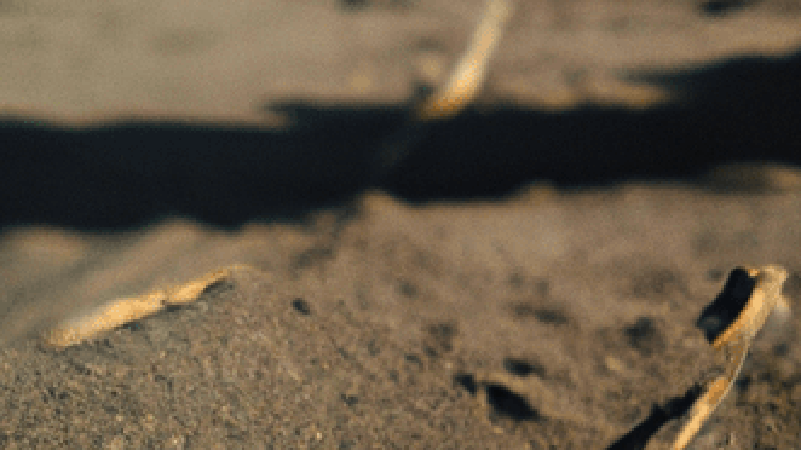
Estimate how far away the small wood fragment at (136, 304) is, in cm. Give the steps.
Opposite edges: (44, 342), (249, 266)
Actual size ~ 5.1 cm
Size in pixels = sqrt((249 - 44)**2 + (342 - 266)**2) = 219 px
Focal length ~ 1200 px
Distance = focal length * actual size / size in pixels = 1200 * 5.1 / 219 = 27.9 cm
